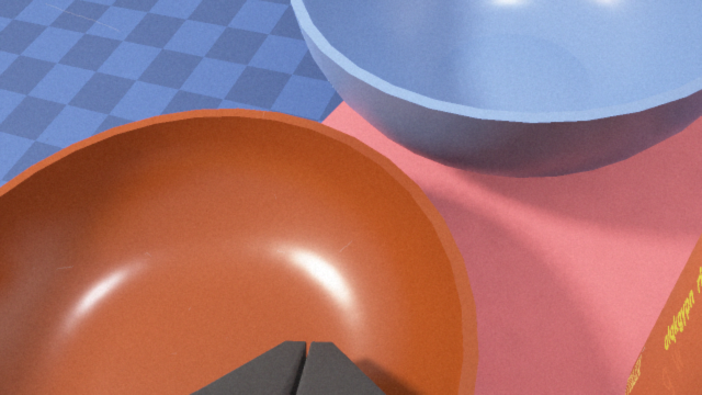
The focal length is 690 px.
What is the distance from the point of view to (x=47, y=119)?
244 millimetres

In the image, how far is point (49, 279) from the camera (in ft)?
0.60

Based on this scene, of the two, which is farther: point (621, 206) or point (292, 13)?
point (292, 13)

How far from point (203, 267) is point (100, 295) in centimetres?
2.8

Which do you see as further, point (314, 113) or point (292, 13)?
point (292, 13)

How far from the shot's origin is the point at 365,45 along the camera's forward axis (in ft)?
0.74

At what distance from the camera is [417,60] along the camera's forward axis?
0.23m

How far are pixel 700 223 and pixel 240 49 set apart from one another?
0.17 m

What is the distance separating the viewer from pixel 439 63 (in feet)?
0.77

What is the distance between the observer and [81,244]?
18.9 centimetres

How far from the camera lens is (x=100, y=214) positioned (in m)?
0.19

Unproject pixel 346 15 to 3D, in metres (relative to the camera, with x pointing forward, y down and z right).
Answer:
(0.222, -0.059, -0.002)

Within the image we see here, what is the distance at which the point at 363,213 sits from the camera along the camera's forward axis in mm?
179

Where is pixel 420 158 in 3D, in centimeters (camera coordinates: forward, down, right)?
(21.4, -1.2, 2.2)

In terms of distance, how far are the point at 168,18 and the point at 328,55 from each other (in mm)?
131

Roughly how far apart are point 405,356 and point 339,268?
33mm

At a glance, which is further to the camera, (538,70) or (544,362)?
(538,70)

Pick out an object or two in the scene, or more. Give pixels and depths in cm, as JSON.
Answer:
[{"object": "bowl", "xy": [225, 260], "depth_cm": 19.3}]
